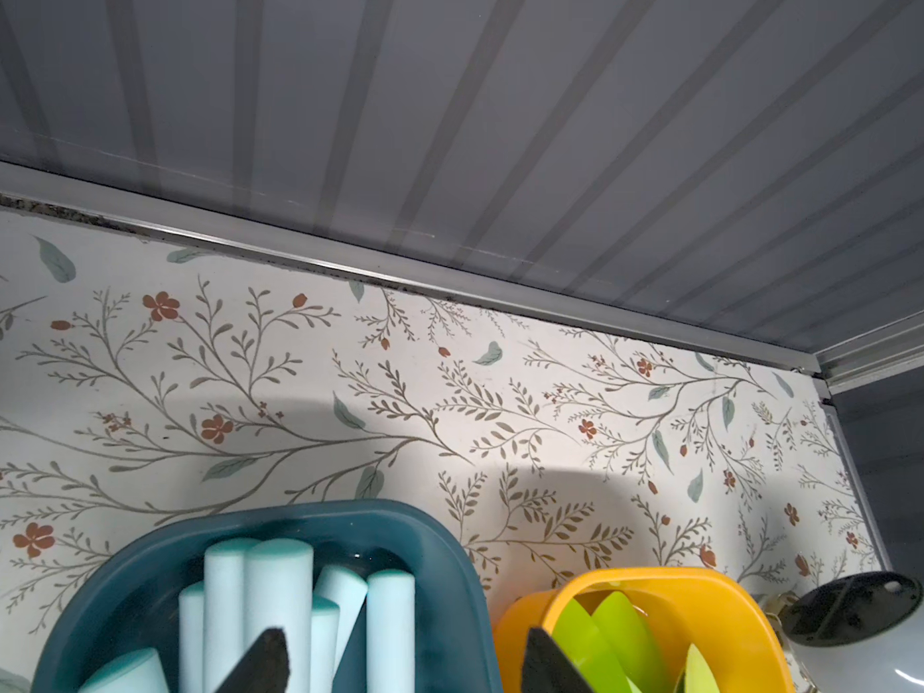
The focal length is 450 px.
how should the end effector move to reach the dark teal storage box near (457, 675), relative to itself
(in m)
right: 0.026 m, down: 0.111 m, forward: 0.066 m
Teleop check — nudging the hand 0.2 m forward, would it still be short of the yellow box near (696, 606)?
no
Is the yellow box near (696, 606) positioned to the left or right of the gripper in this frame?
right
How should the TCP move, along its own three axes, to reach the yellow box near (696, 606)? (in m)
right: 0.176 m, down: 0.137 m, forward: 0.122 m
